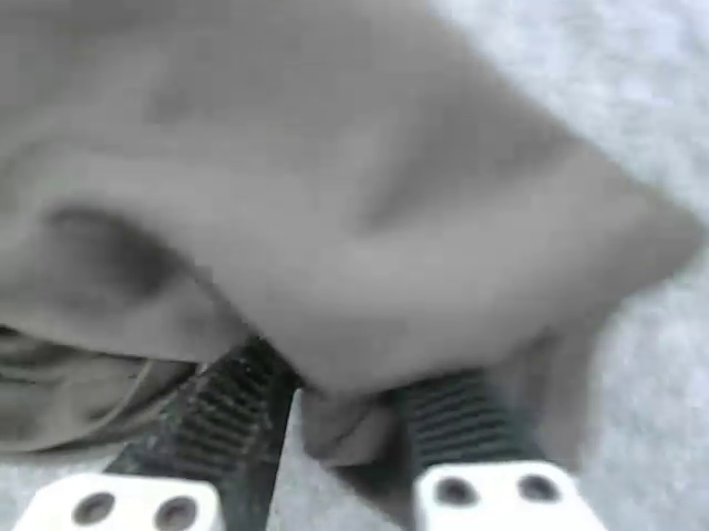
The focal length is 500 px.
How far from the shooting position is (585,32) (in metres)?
0.111

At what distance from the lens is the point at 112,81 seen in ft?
0.416

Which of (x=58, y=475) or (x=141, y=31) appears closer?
(x=141, y=31)

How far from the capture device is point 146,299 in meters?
0.137

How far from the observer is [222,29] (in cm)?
12.5

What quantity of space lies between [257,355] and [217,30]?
8.1 cm

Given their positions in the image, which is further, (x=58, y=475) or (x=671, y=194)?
(x=58, y=475)

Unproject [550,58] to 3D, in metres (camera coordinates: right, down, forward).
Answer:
(0.045, -0.045, 0.112)

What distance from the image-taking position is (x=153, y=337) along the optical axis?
13.7cm

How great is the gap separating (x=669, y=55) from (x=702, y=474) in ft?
0.367

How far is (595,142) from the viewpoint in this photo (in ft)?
0.401

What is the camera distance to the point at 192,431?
0.336 feet

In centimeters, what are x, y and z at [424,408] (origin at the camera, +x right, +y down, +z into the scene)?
(1.7, 3.3, 11.1)

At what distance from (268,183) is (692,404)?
4.98 inches

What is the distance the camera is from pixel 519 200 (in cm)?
13.3

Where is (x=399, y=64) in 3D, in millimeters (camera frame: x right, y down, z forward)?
(13, -49, 127)

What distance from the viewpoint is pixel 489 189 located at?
133mm

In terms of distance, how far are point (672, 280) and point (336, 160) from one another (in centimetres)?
9.1

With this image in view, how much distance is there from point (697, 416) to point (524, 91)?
0.098 metres
